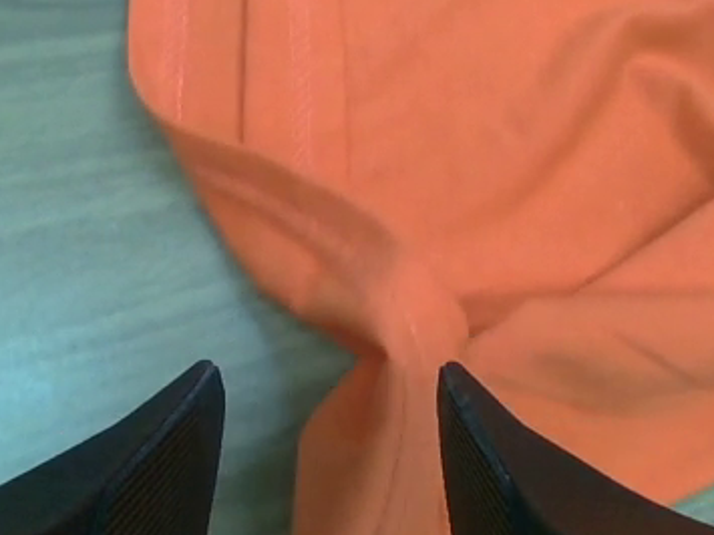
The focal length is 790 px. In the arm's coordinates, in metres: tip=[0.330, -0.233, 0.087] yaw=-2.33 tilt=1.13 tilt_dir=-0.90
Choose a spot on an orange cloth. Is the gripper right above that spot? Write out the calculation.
Orange cloth: at (588, 97)
Where the gripper would land: (265, 409)
Offset right in the picture ≈ 0.105 m
Offset up in the picture ≈ 0.103 m
Picture right, in the arm's axes = (cos(yaw), sin(yaw)) = (cos(-2.33), sin(-2.33)) = (-0.688, -0.725)
Picture up, in the arm's axes = (-sin(yaw), cos(yaw)) = (0.725, -0.688)
Move = offset right * picture right + offset up * picture up = 0.105 * (-0.688, -0.725) + 0.103 * (0.725, -0.688) = (0.002, -0.147) m
New position = tip + move = (0.330, -0.233) + (0.002, -0.147) = (0.332, -0.380) m
Distance to move = sqrt(0.002^2 + (-0.147)^2) = 0.147 m
Lined up (within 0.02 m)? 0.147 >= 0.02, so no
